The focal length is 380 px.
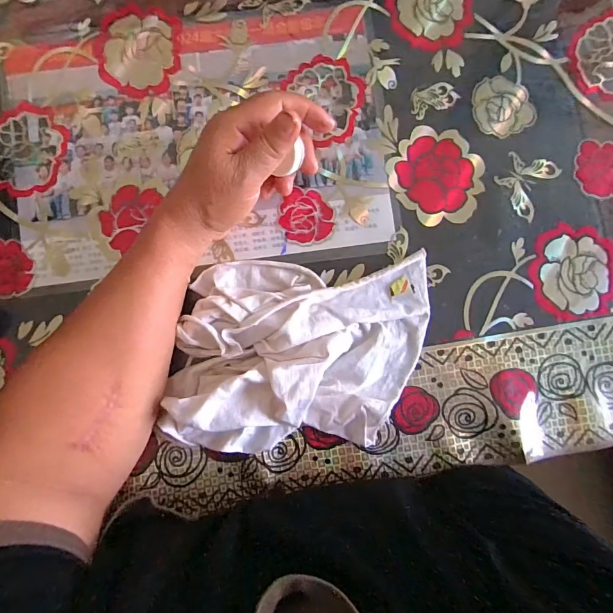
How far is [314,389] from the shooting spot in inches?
10.21

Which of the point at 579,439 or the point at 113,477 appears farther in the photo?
the point at 579,439

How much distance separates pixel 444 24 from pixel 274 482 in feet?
1.31

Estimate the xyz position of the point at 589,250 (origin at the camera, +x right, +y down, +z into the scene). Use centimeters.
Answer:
(23.0, -4.5, 31.3)

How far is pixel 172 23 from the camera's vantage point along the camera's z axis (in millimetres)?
322

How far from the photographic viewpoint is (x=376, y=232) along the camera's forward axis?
311mm

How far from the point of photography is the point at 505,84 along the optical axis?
32.0 centimetres

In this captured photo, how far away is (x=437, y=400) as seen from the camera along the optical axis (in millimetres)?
299

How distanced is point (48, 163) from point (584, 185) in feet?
1.44

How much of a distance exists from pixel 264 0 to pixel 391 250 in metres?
0.24

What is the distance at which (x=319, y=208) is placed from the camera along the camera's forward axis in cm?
31.1

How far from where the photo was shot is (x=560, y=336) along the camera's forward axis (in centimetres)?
30.6

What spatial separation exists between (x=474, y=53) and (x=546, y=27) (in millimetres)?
66

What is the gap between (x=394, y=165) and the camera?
31.5cm

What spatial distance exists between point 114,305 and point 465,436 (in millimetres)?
276

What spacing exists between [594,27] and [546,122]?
9.2cm

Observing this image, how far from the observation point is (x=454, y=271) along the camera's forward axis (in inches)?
12.26

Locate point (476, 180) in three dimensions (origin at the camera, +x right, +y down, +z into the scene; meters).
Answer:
(0.139, -0.102, 0.314)

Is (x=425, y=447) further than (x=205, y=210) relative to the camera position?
Yes

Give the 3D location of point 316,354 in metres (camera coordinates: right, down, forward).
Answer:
(0.007, 0.033, 0.259)

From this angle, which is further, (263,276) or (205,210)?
(263,276)
